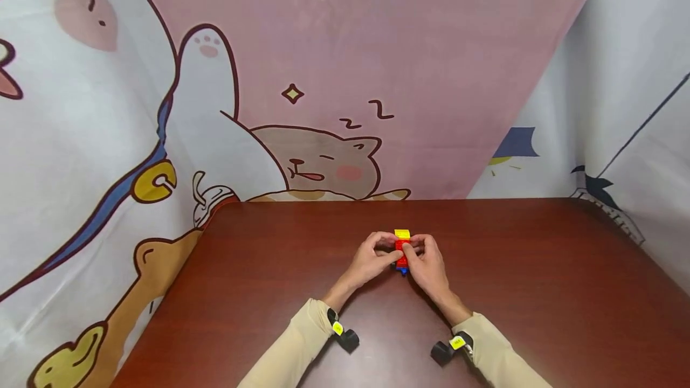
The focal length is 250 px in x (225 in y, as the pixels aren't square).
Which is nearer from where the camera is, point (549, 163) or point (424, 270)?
point (424, 270)

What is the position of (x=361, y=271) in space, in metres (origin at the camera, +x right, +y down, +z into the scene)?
(0.044, 0.158, 0.475)

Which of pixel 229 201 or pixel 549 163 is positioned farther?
pixel 229 201

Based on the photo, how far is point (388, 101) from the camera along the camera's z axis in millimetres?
467

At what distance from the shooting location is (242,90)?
1.541 feet

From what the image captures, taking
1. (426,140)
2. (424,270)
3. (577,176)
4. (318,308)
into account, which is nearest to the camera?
(318,308)

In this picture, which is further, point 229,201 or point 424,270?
point 229,201

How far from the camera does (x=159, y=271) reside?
1.644 feet

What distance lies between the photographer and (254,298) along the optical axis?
0.51m

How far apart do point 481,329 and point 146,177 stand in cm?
62.7

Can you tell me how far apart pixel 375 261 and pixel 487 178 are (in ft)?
1.23

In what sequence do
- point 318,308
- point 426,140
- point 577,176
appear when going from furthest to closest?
point 577,176 → point 426,140 → point 318,308

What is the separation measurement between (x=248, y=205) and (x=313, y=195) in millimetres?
195

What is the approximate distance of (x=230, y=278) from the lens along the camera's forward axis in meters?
0.54

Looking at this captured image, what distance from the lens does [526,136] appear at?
20.41 inches

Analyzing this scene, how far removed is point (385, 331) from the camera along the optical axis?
1.448 ft

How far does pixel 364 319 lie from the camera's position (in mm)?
459

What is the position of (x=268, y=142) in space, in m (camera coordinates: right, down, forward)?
(-0.153, -0.131, 0.561)

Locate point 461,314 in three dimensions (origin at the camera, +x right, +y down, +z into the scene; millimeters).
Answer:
(201, 214, 412)

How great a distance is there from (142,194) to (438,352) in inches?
22.95

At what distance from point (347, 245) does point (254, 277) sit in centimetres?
22.1

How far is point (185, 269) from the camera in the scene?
569 mm

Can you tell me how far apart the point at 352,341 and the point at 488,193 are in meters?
0.52
